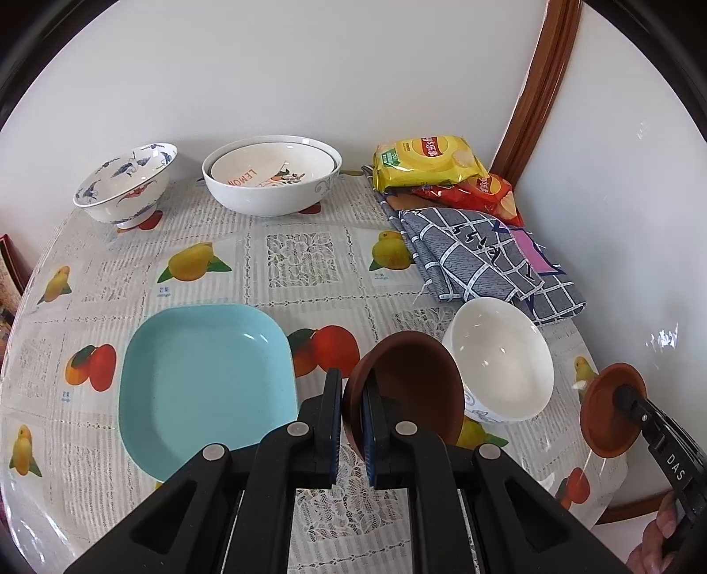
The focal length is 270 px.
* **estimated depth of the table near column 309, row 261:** 30.9cm.
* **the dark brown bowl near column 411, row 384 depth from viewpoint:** 13.8cm.
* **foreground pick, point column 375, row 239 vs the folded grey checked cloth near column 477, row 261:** The folded grey checked cloth near column 477, row 261.
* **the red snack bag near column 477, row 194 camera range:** 39.2cm.
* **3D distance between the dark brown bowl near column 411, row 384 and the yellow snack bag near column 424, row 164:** 36.1cm.
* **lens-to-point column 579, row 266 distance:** 40.7cm.
